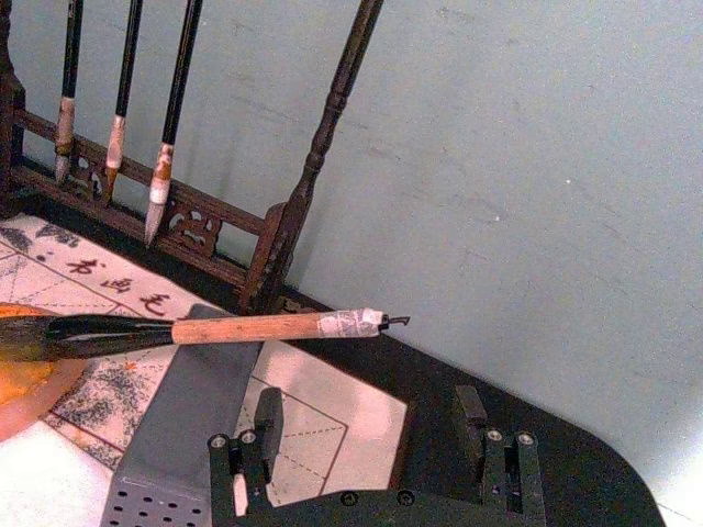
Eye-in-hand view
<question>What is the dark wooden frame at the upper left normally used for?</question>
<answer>It is normally used for hanging writing or painting brushes.</answer>
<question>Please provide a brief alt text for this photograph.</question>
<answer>Calligraphy brushes and a wooden rack</answer>
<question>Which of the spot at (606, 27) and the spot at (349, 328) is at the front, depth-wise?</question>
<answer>the spot at (349, 328)</answer>
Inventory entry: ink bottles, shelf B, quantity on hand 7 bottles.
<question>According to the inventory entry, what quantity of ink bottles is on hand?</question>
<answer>The entry records 7 ink bottles on hand.</answer>
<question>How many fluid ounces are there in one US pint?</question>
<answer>There are 16 US fluid ounces in one US pint.</answer>
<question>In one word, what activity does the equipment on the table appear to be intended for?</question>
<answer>Calligraphy</answer>
